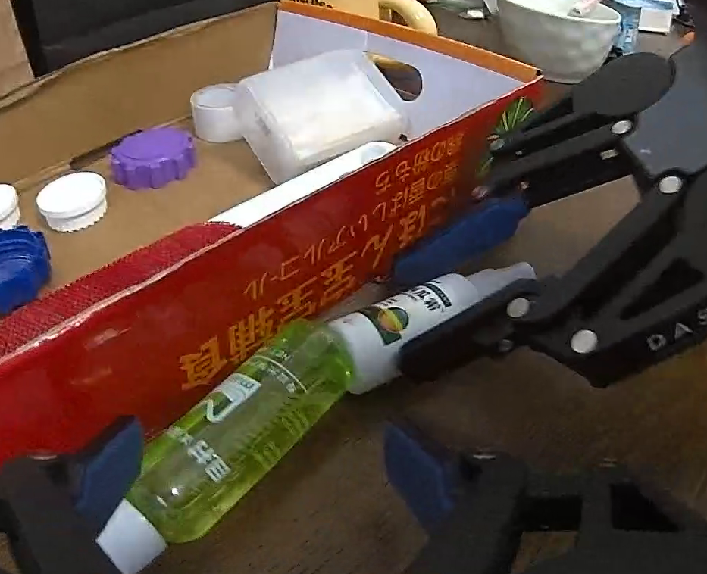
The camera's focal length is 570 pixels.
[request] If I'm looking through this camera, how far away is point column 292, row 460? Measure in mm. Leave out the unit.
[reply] 178
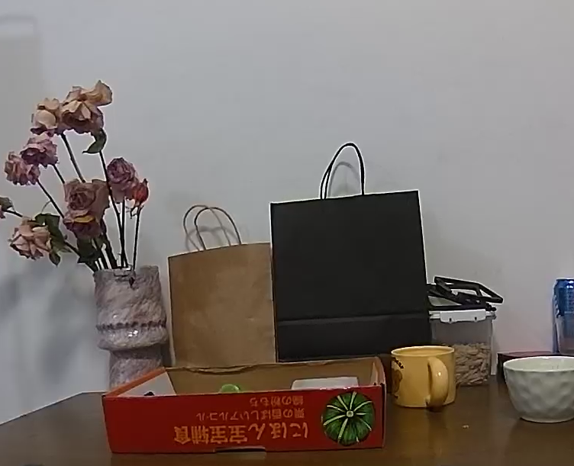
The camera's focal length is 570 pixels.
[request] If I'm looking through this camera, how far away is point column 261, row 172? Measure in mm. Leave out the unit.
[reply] 1076
